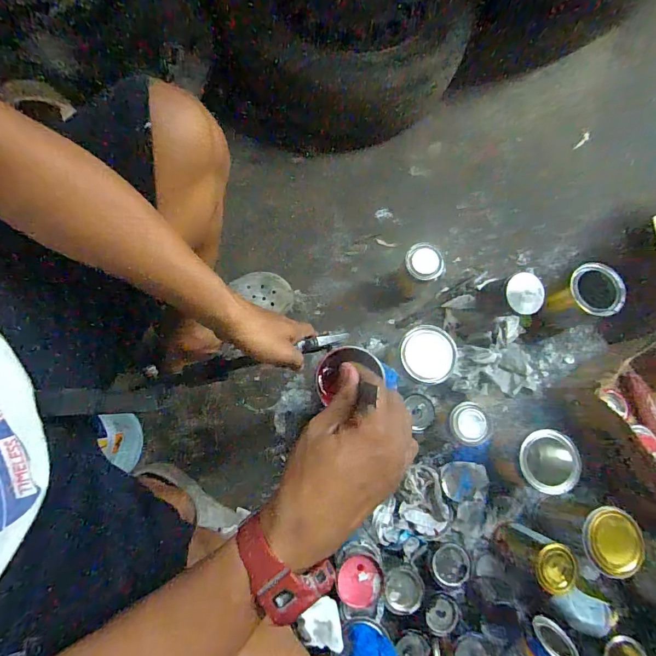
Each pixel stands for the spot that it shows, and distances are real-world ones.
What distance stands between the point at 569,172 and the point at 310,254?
0.690 m

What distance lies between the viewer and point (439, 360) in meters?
0.699

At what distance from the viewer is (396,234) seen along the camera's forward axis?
0.890 metres

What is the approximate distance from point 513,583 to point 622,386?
0.453 metres

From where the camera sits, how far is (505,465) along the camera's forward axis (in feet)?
2.315

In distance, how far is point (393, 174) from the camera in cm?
92.6

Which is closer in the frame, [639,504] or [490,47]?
[639,504]

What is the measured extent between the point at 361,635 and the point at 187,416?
0.484m

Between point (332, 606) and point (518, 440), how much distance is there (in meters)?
0.425

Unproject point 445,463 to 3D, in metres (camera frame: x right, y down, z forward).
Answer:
(0.234, 0.270, 0.774)

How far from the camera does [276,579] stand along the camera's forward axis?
26.3 cm

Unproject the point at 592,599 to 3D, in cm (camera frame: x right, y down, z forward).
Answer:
(46.9, 48.2, 69.0)

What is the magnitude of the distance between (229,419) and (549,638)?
64.8 centimetres

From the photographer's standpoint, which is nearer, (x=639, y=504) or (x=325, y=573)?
(x=325, y=573)

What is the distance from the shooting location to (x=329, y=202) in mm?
885

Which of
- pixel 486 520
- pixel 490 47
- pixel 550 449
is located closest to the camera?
pixel 550 449

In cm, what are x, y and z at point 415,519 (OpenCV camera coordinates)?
(16.3, 35.5, 72.3)

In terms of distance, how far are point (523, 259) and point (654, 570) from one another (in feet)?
2.039

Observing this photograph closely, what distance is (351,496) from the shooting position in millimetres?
275

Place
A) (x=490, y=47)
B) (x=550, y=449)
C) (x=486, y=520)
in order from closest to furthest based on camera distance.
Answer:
1. (x=550, y=449)
2. (x=486, y=520)
3. (x=490, y=47)

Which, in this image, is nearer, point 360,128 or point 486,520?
point 486,520

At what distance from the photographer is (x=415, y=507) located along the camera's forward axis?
2.394 ft

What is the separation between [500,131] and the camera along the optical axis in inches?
38.42
